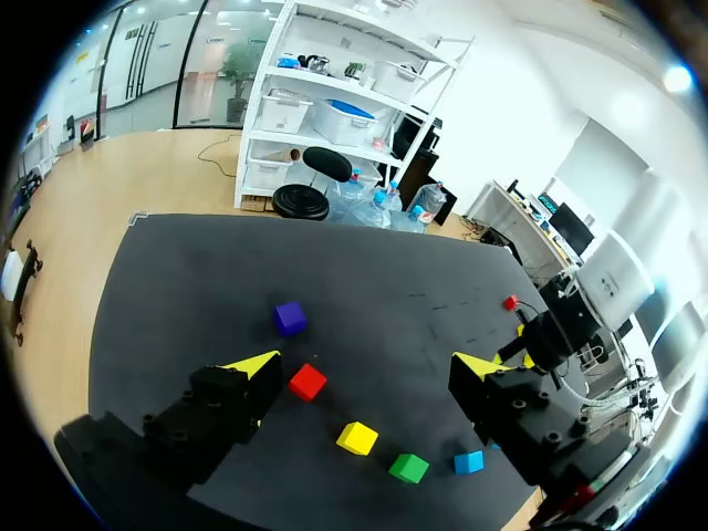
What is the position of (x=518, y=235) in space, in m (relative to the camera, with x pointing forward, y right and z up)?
(2.727, 2.144, 0.497)

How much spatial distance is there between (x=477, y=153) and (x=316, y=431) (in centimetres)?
279.2

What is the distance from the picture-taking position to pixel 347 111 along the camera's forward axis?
1257 millimetres

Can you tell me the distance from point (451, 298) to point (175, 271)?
502 mm

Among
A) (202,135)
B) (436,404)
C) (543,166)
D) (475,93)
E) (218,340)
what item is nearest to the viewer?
(218,340)

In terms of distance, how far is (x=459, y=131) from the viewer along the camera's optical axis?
195.2 centimetres

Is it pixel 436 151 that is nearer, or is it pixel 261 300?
pixel 261 300

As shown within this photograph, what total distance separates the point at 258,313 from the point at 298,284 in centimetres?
7.8

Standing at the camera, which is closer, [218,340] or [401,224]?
[218,340]

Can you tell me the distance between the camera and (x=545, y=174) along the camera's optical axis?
2.409 m

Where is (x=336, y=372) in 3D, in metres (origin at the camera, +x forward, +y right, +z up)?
(0.271, -0.035, -0.127)

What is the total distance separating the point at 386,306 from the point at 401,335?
54mm

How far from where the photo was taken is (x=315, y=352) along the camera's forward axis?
10.93 inches

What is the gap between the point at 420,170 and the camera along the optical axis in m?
1.777

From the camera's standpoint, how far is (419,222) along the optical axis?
1428 mm

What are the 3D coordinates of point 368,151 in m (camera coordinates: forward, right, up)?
(1.407, 0.026, 0.796)

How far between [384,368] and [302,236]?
26.2cm

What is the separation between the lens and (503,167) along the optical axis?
2.325 meters

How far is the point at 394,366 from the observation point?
30.7cm

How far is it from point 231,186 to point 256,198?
288 mm

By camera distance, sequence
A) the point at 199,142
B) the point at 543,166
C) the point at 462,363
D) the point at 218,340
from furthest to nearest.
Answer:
the point at 543,166 > the point at 199,142 > the point at 218,340 > the point at 462,363

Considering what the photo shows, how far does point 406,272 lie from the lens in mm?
456

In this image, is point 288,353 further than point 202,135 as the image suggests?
No
